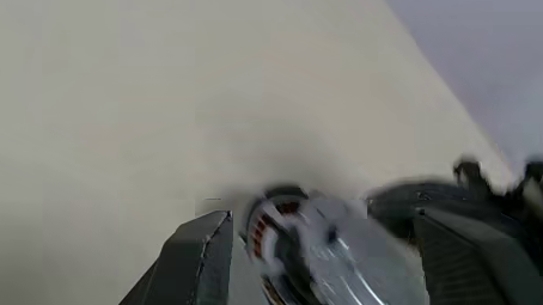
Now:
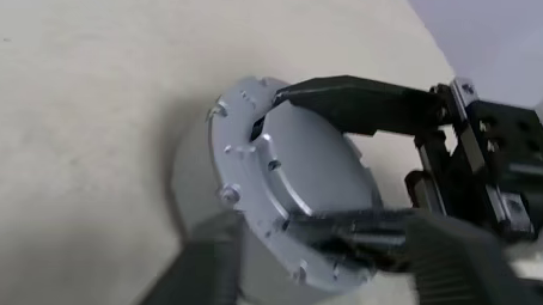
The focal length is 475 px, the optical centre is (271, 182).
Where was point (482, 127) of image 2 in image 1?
moved
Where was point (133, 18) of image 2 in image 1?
[234, 121]
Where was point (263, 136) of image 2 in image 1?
moved
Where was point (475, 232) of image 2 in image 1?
on the gripper
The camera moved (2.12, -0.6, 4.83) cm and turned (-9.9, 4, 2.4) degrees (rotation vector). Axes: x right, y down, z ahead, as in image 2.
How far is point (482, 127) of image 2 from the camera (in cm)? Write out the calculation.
In image 1: it moved, so can't triangulate
Depth ≈ 17.2 cm
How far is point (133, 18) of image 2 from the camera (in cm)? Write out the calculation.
In image 1: (234, 121)
Lens distortion: small
With the camera's turn undone = (234, 121) rotated by (9.9, -4, -2.4) degrees = (194, 36)
Disparity in x = 194 − 133 = 61 px
Pixels from centre = 194 − 271 = -77 px
Depth = (focal length × move right − pixels from centre × move ahead) / disparity = (475 × 2.12 − (-77) × 4.83) / 61 = (1007 − (-371.91)) / 61 = 1378.91 / 61 = 22.6 cm
